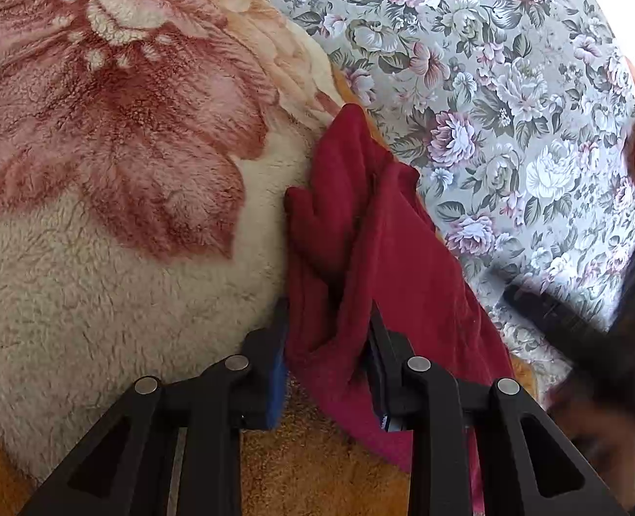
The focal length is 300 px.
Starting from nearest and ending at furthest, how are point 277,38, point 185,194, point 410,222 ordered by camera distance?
point 185,194
point 410,222
point 277,38

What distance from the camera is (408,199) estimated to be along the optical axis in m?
0.248

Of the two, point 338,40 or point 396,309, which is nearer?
point 396,309

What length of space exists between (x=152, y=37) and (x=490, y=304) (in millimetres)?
582

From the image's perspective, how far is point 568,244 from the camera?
433mm

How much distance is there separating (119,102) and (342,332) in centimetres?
12.1

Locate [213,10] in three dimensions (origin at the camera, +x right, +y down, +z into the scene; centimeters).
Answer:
(-8.3, -18.9, 16.4)

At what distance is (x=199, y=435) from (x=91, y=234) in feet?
0.199

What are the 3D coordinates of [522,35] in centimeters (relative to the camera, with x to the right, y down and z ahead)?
(32.2, -34.1, 29.0)

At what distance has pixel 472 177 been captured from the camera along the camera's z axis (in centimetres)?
38.2

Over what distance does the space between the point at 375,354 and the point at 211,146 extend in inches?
4.09

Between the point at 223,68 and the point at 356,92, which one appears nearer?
the point at 223,68

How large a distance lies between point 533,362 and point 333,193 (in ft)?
2.170

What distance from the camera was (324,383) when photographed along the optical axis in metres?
0.105

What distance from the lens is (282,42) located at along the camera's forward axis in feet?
0.804

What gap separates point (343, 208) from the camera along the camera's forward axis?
0.147 m

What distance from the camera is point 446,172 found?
15.12 inches

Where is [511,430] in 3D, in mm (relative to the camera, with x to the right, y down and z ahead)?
(44, 41, 50)

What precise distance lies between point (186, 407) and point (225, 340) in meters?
0.033

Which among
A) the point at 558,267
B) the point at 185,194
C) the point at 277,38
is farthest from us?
the point at 558,267

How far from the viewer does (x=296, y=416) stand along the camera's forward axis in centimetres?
10.9

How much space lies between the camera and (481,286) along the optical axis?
0.467 m

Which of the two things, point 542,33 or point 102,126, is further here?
point 542,33
